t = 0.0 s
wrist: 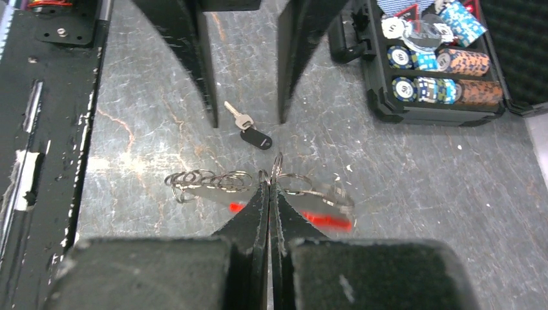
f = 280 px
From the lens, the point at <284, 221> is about 9.1 cm away.
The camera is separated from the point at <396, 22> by 43.3 cm.
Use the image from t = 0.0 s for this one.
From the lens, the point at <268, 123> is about 40.6 cm away.
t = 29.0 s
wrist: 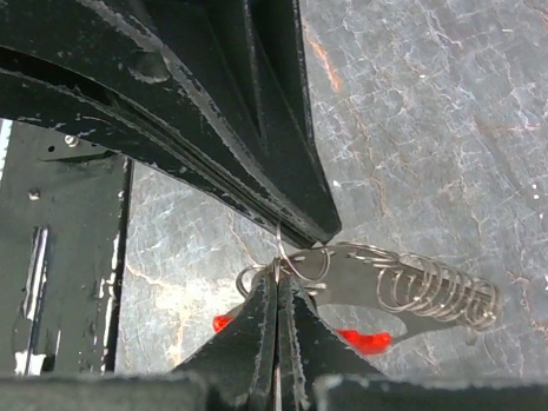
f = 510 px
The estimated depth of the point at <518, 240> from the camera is 32.0 cm.
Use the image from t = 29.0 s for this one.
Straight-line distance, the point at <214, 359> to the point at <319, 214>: 7.6 cm.
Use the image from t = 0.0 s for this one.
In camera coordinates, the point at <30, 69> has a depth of 36.5 cm.
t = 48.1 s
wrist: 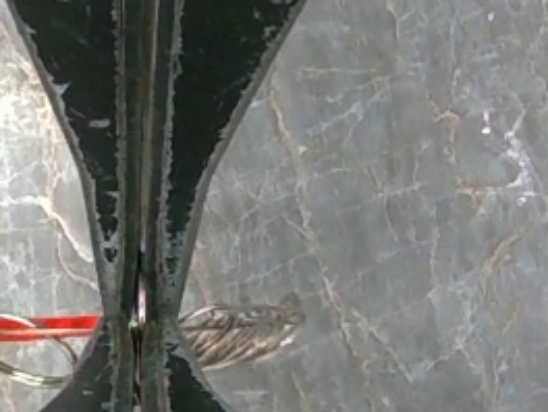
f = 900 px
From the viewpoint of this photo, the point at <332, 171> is 36.5 cm away.
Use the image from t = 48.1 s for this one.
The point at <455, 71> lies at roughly 37.8 cm from the camera.
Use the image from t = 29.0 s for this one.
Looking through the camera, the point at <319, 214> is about 15.2 cm away.
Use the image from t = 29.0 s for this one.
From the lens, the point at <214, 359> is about 8.4 cm away.
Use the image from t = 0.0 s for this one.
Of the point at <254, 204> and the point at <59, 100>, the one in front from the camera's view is the point at <254, 204>.
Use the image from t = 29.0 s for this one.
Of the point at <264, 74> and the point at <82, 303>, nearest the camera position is the point at <264, 74>.
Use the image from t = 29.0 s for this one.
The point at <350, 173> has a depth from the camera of 36.5 cm.
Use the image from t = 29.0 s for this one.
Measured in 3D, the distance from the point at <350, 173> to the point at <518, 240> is 11.9 cm.
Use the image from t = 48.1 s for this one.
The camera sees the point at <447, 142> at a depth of 37.4 cm.
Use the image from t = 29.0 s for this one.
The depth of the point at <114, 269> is 37.8 cm.
